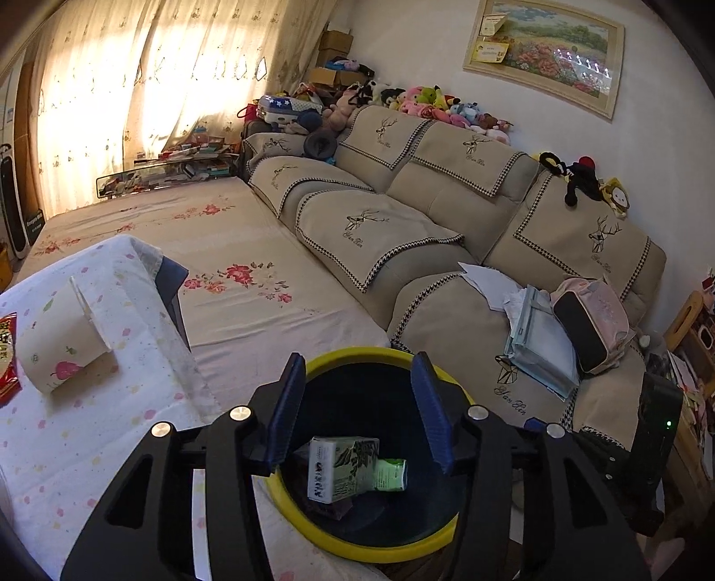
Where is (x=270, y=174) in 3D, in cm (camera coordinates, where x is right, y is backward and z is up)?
(-51.3, -150.1, 72.8)

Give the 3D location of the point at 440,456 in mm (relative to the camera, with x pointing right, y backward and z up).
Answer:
(26, -71, -50)

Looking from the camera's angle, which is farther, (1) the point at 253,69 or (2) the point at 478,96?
(1) the point at 253,69

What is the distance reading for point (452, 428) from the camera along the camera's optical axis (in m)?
0.073

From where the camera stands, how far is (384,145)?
5.084 ft

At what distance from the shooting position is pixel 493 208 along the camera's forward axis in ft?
3.652

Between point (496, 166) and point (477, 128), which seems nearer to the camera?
point (496, 166)

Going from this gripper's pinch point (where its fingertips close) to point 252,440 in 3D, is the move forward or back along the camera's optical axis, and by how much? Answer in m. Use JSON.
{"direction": "back", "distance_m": 0.061}

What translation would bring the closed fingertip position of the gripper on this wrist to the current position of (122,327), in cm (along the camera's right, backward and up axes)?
(-21.0, -5.0, 0.5)

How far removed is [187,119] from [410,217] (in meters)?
2.168

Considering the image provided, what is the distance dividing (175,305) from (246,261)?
786mm

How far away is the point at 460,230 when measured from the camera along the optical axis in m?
1.210

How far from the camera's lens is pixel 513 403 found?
23.22 inches

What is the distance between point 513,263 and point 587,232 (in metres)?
0.380

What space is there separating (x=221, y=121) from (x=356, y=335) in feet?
7.590

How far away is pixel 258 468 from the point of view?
0.206 ft

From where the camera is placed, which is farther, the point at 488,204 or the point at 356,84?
the point at 356,84

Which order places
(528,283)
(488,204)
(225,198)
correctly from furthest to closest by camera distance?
(225,198)
(488,204)
(528,283)

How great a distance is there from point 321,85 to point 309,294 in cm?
202.2

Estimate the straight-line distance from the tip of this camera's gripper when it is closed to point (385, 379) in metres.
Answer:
0.202

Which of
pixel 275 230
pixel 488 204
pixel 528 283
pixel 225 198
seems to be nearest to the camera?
pixel 528 283

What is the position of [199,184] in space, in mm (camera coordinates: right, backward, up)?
(-1218, -1778, 866)

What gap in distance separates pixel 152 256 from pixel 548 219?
4.290 ft

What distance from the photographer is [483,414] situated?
7.4 cm

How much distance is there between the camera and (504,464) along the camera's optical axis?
0.055 m

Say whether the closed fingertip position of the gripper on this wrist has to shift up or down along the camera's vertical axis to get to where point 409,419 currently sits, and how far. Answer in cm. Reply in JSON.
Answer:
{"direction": "down", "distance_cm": 12.8}

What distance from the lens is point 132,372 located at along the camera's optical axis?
0.161 m
